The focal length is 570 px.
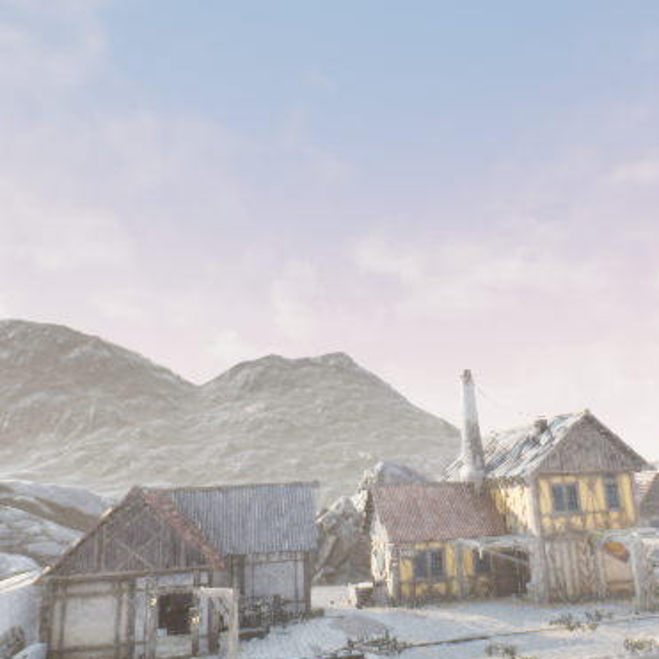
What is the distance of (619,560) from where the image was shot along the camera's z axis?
26.4 metres

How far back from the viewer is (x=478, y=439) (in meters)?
31.9

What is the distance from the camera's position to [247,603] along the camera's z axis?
2570cm

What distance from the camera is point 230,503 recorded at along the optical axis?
27.7 meters

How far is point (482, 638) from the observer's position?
2009cm

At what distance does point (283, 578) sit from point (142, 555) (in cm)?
809

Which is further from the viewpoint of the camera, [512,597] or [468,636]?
[512,597]

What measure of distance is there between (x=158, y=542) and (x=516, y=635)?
1364 centimetres

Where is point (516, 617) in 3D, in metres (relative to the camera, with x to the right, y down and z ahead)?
(7.97, 12.34, 22.97)

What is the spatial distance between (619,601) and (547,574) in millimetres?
3340

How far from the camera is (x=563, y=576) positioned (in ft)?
84.2

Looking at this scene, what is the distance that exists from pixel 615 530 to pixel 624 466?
11.1 ft

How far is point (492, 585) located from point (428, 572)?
3417 millimetres

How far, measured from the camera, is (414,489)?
100 feet

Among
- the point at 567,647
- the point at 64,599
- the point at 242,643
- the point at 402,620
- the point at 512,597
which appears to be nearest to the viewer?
the point at 567,647

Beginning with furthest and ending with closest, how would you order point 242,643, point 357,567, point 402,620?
point 357,567
point 402,620
point 242,643

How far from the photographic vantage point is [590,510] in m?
26.8

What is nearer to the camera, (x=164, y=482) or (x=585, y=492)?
(x=585, y=492)

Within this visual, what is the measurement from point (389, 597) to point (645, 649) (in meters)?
12.9

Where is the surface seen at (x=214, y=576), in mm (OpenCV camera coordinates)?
(-4193, 9290, 20978)

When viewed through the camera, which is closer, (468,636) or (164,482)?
(468,636)

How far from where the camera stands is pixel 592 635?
19.5m

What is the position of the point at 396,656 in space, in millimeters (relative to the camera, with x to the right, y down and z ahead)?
(2354, 11245, 18677)
